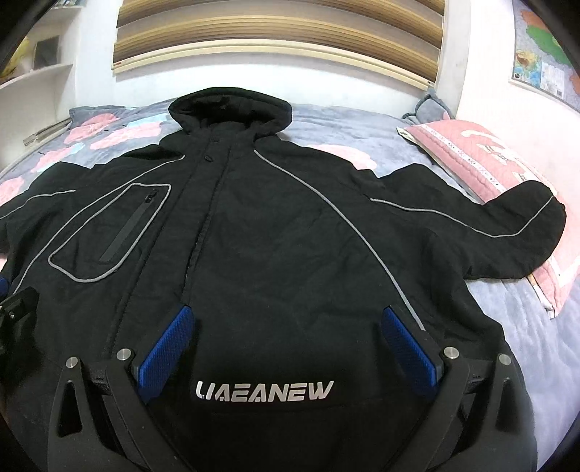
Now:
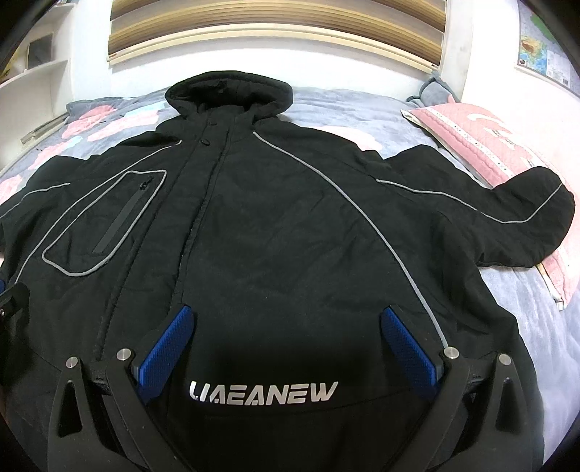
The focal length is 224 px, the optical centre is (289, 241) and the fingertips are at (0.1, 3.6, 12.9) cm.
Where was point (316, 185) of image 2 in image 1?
[313, 203]
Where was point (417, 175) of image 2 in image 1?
[409, 194]
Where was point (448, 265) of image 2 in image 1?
[436, 279]
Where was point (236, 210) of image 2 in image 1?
[238, 226]
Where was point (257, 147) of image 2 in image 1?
[258, 165]
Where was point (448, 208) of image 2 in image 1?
[439, 225]
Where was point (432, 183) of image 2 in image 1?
[424, 201]
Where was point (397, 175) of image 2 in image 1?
[391, 194]
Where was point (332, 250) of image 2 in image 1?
[328, 264]
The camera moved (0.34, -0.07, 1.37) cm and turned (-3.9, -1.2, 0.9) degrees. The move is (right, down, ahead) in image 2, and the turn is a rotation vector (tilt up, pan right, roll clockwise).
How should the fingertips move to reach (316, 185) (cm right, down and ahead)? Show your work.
Match in image 1: (313, 203)
Lens distortion: small
Corrected for the turn = (313, 203) rotated by (3.9, 1.2, -0.9) degrees = (317, 187)
Disparity in y = 187 - 185 = 2 px, too small to triangulate
Depth by eye ≈ 22.0 cm
Right of the camera = (x - centre x) × depth / focal length = (316 - 289) × 22.0 / 224 = 2.7 cm
Down from the camera = (y - centre y) × depth / focal length = (185 - 241) × 22.0 / 224 = -5.5 cm
From the fingertips = (right, down, depth) - fingertips = (2.7, -5.5, 22.0) - (0.1, 3.6, 12.9) = (2.6, -9.1, 9.1) cm
If I closed now, would that point be between the fingertips? no
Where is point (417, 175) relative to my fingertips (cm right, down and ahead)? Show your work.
Match in image 1: (409, 194)
Lens distortion: too large to triangulate
Depth by eye ≈ 24.7 cm
Right of the camera ≈ 16.5 cm
Down from the camera ≈ -8.5 cm
From the fingertips = (right, down, depth) - fingertips = (16.5, -8.5, 24.7) - (0.1, 3.6, 12.9) = (16.4, -12.1, 11.8) cm
If I closed now, would that point be between the fingertips? no
